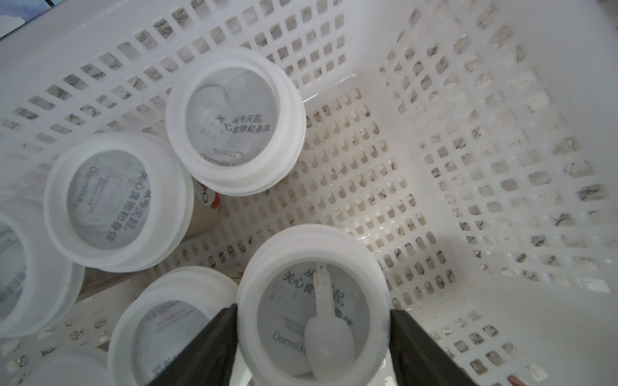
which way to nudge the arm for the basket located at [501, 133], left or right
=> Right
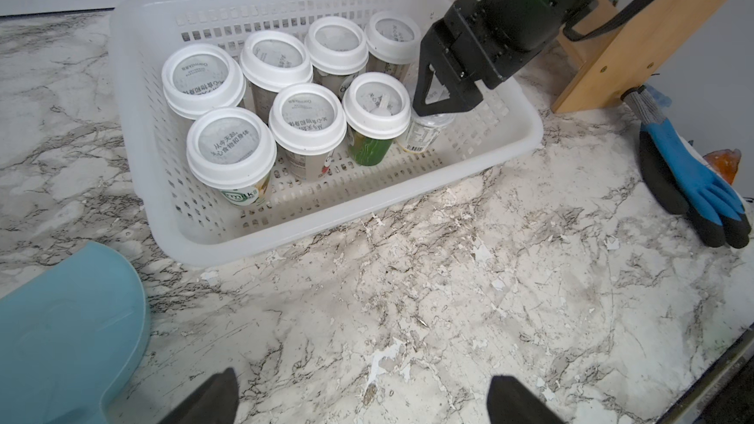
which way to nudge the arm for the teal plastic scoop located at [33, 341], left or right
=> Left
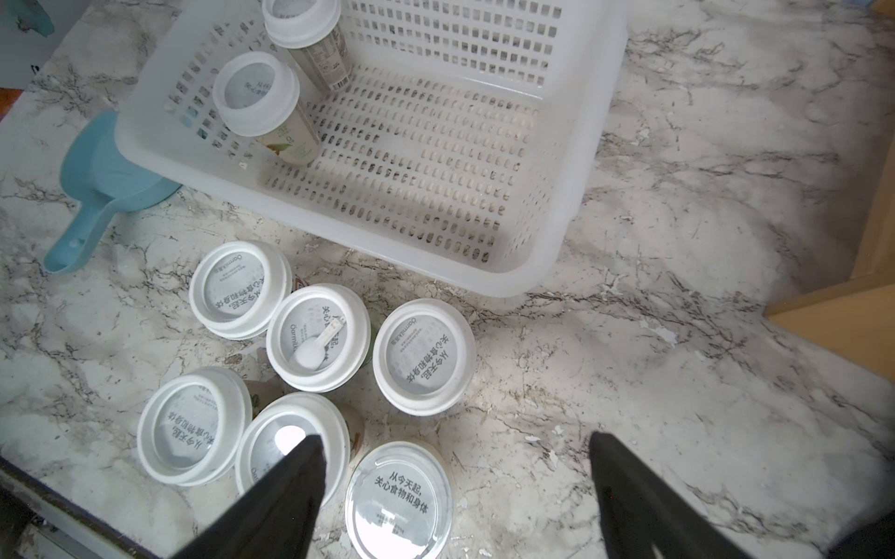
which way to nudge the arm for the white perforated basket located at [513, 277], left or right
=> Right
